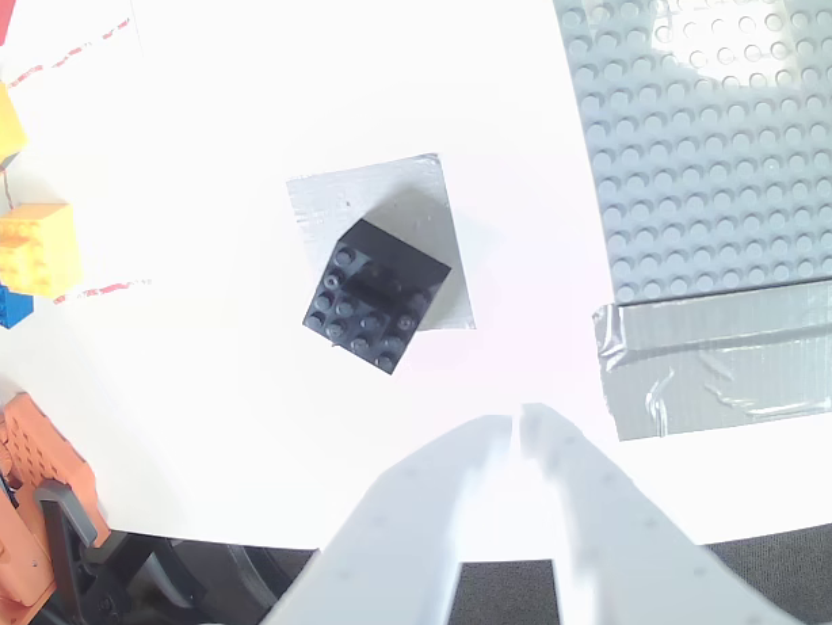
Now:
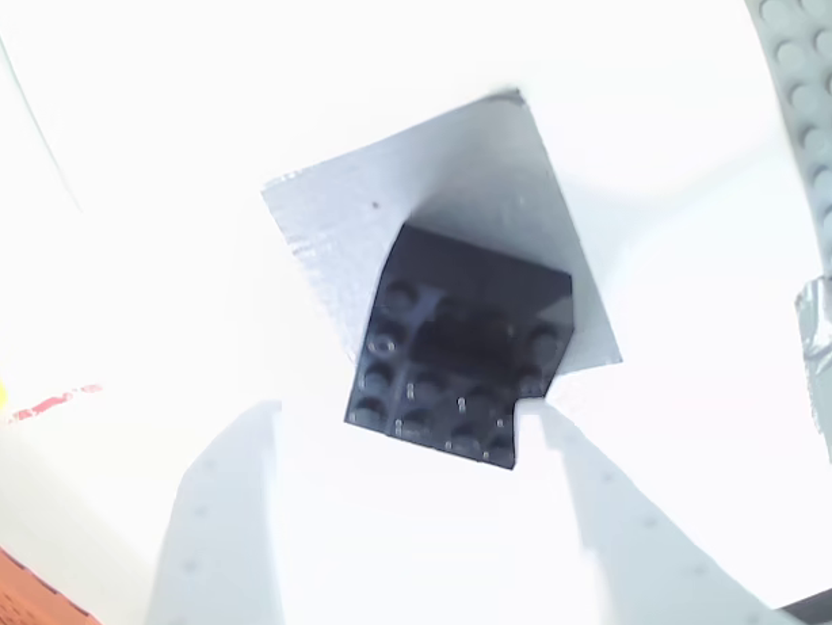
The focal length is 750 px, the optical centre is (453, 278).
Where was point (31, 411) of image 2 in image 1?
[98, 291]
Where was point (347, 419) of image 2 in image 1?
[304, 323]
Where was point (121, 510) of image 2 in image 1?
[142, 373]
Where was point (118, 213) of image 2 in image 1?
[197, 175]
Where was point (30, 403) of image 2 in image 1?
[99, 285]
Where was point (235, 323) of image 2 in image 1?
[253, 256]
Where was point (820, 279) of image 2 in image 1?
[610, 305]
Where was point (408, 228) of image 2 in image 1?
[362, 221]
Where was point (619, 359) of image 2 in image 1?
[474, 327]
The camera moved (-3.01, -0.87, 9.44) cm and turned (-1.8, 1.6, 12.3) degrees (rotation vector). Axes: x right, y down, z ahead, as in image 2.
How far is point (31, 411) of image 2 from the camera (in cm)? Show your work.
Same point in image 1: (98, 291)
Lens distortion: too large to triangulate
Estimated depth ≈ 17.2 cm
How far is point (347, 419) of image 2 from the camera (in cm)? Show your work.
Same point in image 1: (304, 323)
Lens distortion: small
Without the rotation = (304, 323) rotated by (1.8, -1.6, -12.3) degrees = (293, 333)
Parallax in y = 333 − 419 = -86 px
Pixels from centre = 333 − 278 = 55 px
Depth = (focal length × move down − pixels from centre × move ahead) ÷ parallax = (750 × (-0.87) − 55 × 9.44) ÷ (-86) = (-652.5 − 519.2) ÷ (-86) = -1171.7 ÷ (-86) = 13.6 cm
